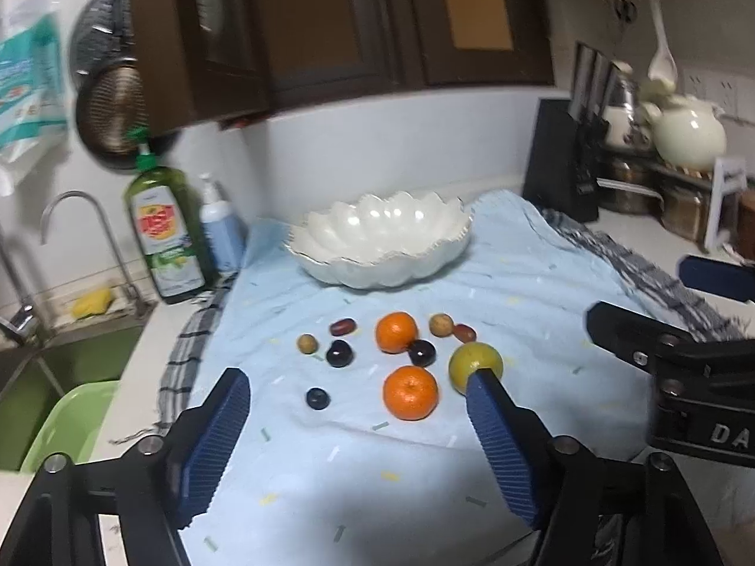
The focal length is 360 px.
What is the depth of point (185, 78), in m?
0.290
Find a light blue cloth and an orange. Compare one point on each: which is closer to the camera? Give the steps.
Light blue cloth: pixel (347, 514), depth ≈ 21.3 cm
Orange: pixel (409, 392), depth ≈ 28.0 cm
Compare the depths: 21.3 < 28.0
Closer to the camera: light blue cloth
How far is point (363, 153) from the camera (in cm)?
64.3
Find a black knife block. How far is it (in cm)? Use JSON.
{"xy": [563, 157], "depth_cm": 54.0}
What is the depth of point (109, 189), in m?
0.556
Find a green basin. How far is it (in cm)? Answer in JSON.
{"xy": [71, 427], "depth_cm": 51.3}
